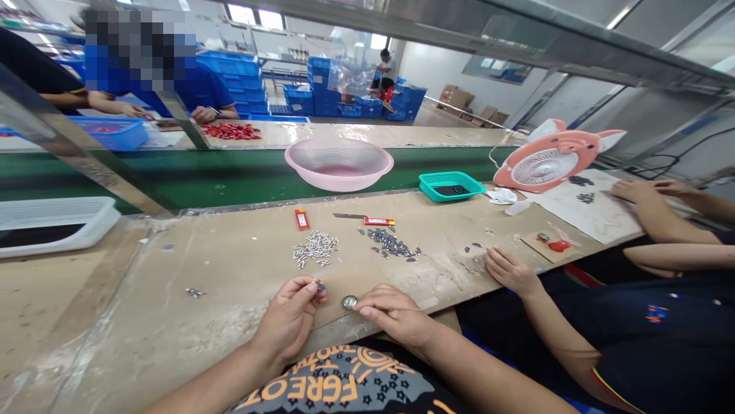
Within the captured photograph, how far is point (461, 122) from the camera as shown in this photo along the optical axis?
12.769ft

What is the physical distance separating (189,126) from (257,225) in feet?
1.774

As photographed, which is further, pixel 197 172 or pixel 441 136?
pixel 441 136

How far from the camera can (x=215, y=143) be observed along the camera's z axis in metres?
0.717

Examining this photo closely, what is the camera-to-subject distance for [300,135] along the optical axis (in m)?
0.874

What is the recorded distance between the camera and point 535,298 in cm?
37.5

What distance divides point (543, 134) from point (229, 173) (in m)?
1.046

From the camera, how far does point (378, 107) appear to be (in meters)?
2.946

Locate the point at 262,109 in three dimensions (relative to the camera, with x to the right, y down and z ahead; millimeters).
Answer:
(-892, -1200, 1602)

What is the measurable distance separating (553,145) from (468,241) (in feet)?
1.705

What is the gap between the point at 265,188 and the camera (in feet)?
1.829

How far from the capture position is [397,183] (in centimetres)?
67.0

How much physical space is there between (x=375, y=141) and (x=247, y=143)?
1.901ft

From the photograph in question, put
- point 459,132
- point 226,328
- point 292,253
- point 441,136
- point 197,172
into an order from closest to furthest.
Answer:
point 226,328 < point 292,253 < point 197,172 < point 441,136 < point 459,132

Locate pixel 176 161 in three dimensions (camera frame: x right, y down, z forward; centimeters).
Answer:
(-64.8, -22.9, 62.7)

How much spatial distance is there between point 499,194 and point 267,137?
3.310ft

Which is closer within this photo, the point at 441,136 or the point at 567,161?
the point at 567,161

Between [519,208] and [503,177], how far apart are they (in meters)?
0.208

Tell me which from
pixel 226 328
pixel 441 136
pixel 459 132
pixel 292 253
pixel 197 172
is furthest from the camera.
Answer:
pixel 459 132

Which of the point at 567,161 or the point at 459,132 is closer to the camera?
the point at 567,161

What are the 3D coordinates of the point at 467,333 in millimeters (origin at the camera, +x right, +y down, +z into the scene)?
(331, 507, 564)

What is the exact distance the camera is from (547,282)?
0.664 meters

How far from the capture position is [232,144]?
72.8 cm
